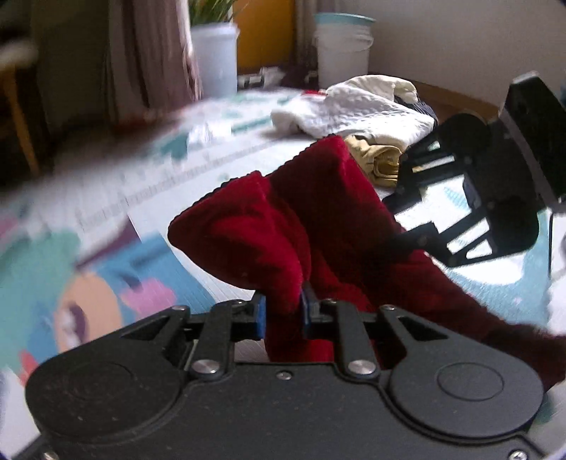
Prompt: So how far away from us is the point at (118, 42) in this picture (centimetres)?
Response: 51.7 cm

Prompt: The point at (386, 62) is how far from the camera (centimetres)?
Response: 134.3 cm

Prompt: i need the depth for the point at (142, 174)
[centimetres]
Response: 49.6 cm

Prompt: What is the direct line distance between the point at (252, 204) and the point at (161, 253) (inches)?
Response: 8.5 in

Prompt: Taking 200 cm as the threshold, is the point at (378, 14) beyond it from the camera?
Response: No

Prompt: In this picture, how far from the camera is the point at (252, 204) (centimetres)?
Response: 14.9 cm

